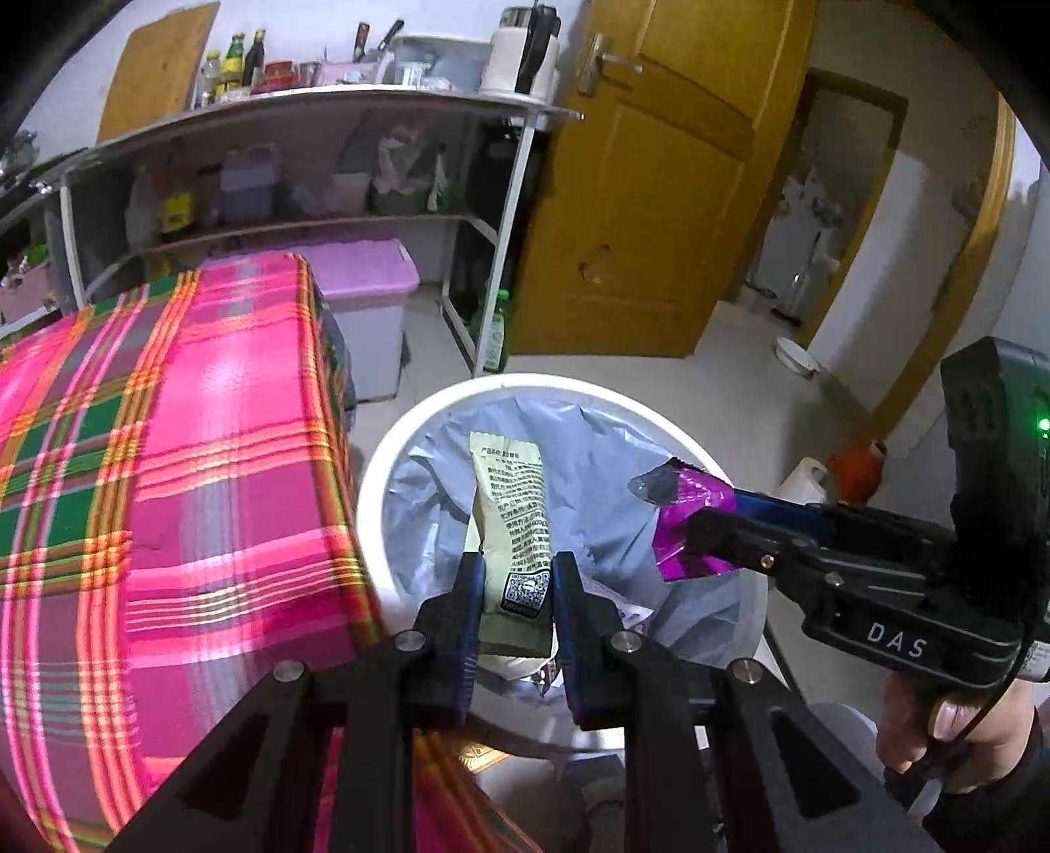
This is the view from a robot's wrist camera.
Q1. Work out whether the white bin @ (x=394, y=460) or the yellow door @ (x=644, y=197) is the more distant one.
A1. The yellow door is further.

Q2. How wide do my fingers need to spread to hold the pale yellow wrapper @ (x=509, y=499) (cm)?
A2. About 2.2 cm.

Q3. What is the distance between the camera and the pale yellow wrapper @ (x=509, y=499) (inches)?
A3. 5.3 in.

